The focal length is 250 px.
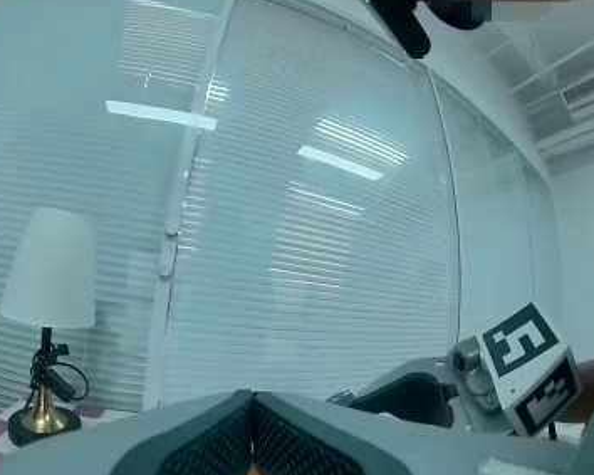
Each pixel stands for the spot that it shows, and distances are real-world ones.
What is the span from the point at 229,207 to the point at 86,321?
41.2 cm

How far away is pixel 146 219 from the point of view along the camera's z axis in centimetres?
51.9

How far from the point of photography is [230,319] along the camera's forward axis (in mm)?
554

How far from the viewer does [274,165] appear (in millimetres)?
700

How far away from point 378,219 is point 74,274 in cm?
81.3

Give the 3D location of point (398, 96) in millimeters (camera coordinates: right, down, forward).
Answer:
(467, -633, 1077)

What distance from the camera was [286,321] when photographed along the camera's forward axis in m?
0.62

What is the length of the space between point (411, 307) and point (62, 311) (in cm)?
93.4

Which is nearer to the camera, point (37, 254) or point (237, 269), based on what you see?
point (37, 254)

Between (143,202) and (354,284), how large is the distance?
60.9cm

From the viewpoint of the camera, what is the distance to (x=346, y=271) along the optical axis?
73.1cm

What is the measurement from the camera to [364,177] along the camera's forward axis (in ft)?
2.78

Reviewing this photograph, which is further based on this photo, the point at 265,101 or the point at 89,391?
the point at 265,101

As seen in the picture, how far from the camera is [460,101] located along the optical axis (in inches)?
55.41

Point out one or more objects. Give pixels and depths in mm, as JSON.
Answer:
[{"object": "table lamp", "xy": [49, 323], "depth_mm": 228}]

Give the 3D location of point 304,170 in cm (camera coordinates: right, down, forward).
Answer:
(2.4, -19.6, 74.1)

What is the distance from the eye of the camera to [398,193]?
35.68 inches

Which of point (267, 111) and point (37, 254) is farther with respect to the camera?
point (267, 111)
